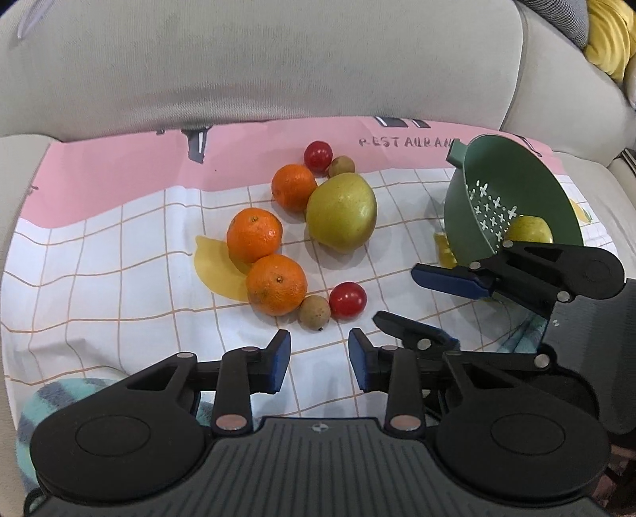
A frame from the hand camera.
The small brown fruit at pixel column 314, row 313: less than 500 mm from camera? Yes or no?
Yes.
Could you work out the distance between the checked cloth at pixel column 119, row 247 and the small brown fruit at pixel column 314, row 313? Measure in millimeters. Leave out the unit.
182
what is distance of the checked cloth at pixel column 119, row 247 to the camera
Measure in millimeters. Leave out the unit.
222
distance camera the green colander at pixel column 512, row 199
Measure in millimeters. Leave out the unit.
324
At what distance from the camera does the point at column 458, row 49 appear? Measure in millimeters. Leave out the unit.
326
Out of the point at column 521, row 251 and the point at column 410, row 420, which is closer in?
point at column 410, row 420
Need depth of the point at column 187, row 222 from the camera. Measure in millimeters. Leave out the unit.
242
